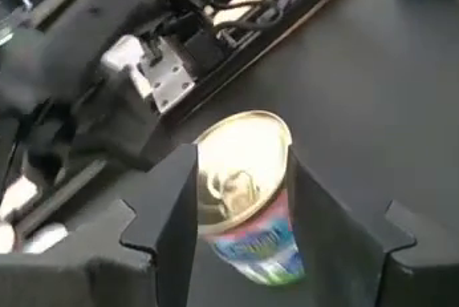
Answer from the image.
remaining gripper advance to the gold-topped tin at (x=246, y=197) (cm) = 9.9
